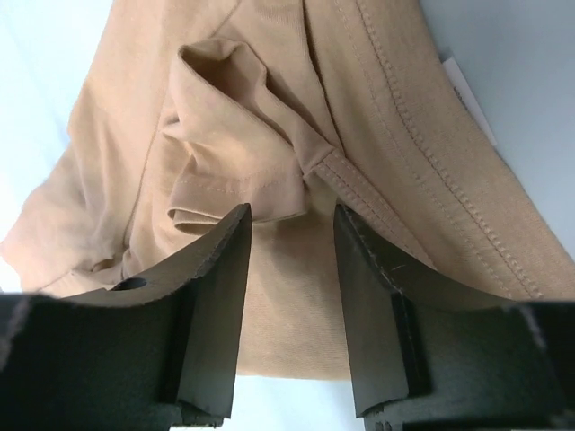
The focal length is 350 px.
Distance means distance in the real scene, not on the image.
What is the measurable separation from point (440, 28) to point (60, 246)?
12.80 inches

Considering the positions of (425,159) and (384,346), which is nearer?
(384,346)

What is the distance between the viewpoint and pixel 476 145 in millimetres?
112

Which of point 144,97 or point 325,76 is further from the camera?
point 144,97

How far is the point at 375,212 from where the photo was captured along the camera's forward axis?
13.2 centimetres

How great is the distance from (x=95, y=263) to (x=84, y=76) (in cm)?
14.0

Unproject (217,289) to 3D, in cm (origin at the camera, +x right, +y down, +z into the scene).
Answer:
(-2.0, 1.9, 9.3)

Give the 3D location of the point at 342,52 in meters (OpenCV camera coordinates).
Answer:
(0.019, -0.060, 0.127)

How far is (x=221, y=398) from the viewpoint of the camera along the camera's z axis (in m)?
0.102

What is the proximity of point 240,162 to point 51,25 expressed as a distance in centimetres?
21.5

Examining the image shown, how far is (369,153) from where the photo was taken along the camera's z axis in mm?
131

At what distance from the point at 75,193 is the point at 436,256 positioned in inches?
10.80

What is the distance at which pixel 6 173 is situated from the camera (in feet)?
1.277

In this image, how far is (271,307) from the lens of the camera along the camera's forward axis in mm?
166

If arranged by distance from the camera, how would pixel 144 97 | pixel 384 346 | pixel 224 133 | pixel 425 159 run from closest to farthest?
pixel 384 346 < pixel 425 159 < pixel 224 133 < pixel 144 97

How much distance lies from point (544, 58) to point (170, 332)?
0.121 meters

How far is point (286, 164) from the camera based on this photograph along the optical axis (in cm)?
14.7

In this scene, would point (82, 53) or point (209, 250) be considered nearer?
point (209, 250)

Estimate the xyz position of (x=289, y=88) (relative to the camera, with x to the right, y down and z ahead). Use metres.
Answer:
(-0.001, -0.052, 0.141)

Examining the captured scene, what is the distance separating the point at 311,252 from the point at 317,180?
33mm

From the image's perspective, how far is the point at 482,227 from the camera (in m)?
0.117

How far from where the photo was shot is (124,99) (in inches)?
8.44

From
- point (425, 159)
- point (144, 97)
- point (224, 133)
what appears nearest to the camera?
point (425, 159)
